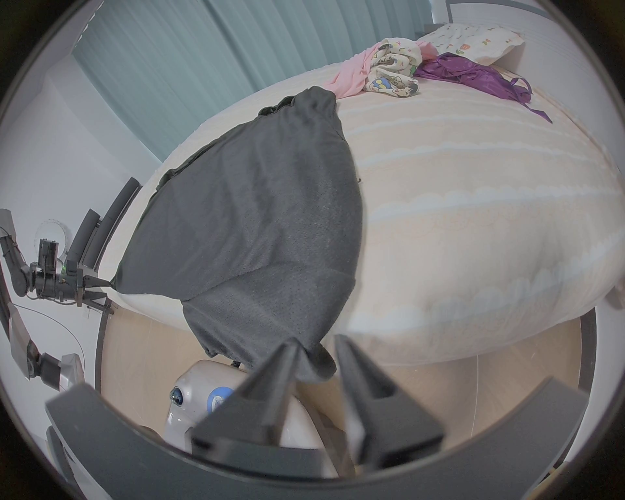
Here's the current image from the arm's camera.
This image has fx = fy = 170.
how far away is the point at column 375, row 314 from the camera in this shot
Its depth is about 0.092 meters.

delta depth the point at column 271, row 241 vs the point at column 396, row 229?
Just about 0.063 meters.

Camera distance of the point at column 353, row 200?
Maybe 0.141 meters.

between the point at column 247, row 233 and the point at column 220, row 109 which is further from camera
The point at column 220, row 109 is more distant.

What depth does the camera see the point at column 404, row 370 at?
The depth is 0.079 meters.

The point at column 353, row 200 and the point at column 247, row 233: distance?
0.129 meters or so.

